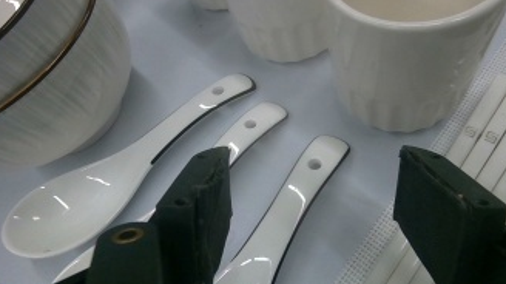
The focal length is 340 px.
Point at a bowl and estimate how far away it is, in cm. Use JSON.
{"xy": [59, 111], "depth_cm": 13.8}
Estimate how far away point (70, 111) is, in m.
0.14
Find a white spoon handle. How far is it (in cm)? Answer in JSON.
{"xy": [235, 85], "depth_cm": 17.8}
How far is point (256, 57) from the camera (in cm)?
19.4
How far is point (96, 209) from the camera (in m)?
0.15
